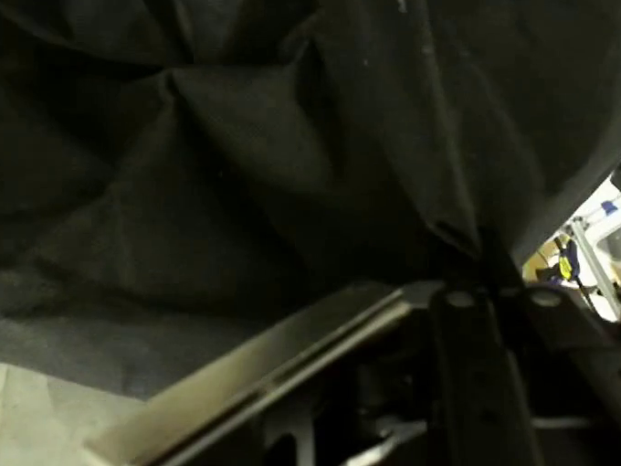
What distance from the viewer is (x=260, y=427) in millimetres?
98

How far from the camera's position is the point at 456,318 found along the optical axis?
0.11 meters

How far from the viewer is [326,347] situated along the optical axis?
11.1 cm

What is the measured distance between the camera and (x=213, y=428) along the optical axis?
0.09m

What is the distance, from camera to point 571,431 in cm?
9.2

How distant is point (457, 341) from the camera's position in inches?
4.14

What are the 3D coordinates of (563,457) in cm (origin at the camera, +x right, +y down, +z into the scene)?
(3.3, 3.0, 8.8)

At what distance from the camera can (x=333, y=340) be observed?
113 millimetres

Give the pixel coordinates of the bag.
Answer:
(180, 147)

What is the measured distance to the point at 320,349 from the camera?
0.11 metres
